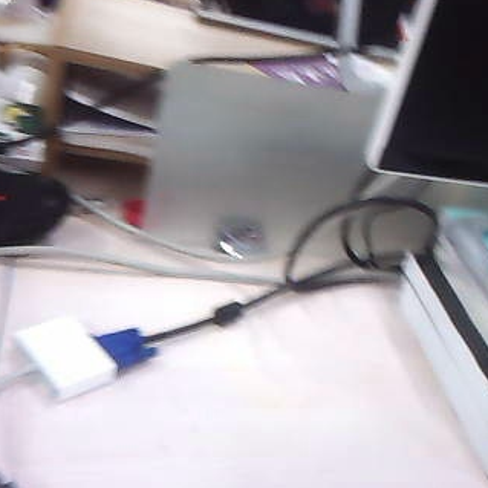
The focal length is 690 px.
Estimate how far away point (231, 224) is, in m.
0.623
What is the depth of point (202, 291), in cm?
57.3
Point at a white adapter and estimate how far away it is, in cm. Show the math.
Location: (71, 358)
Opposite edges: (42, 372), (90, 337)
Size in pixels = sqrt((90 - 42)^2 + (372 - 337)^2) = 59 px
Physical size: about 4.0 cm
Distance from the camera = focal length * physical size / size in pixels = 690 * 4.0 / 59 = 46.8 cm
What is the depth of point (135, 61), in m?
0.582
